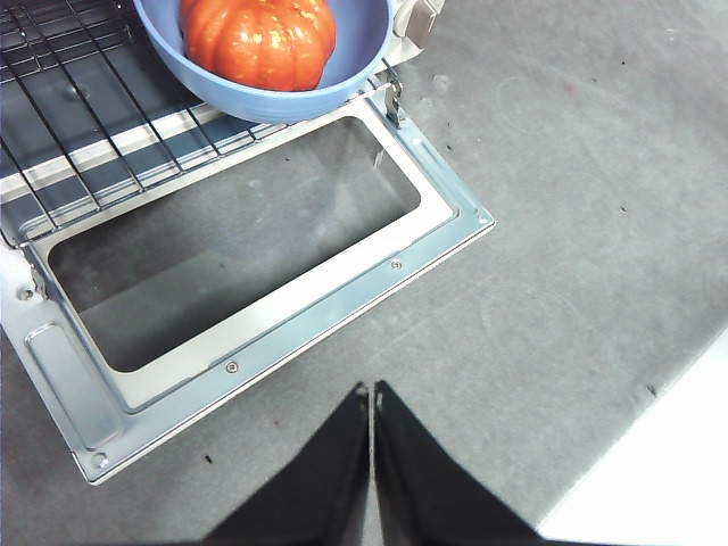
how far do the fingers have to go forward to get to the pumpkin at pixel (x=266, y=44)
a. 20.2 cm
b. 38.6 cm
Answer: a
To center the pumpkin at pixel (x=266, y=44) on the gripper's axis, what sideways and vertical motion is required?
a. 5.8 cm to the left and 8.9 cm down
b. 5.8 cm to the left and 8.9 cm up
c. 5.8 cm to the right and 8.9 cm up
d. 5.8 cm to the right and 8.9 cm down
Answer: b
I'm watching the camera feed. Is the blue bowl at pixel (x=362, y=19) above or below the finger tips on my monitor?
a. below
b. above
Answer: b
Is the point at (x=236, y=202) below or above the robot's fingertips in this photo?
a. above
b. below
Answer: a
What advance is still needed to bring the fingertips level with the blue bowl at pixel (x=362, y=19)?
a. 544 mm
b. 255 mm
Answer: b
